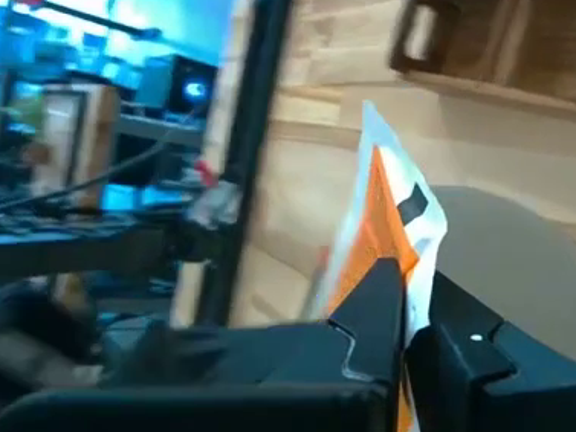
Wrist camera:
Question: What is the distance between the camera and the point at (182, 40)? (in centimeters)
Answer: Approximately 359.5 centimeters.

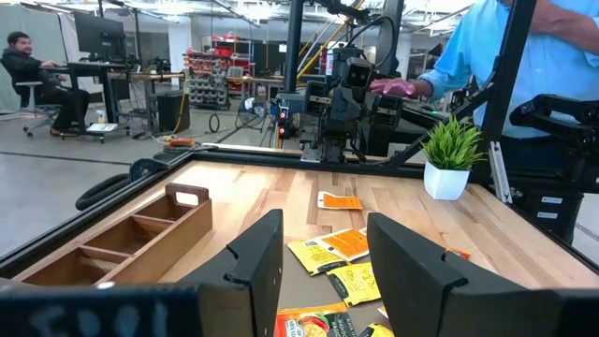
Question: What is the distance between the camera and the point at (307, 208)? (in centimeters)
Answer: Approximately 51.7 centimeters.

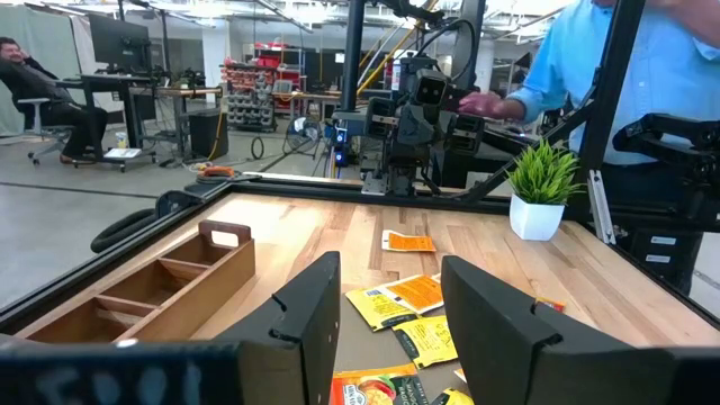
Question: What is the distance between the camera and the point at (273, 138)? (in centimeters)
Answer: Approximately 414.5 centimeters.

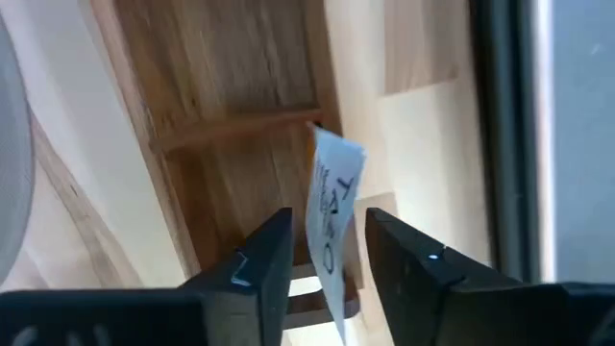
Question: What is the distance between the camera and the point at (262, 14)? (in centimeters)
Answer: Approximately 15.0 centimeters.

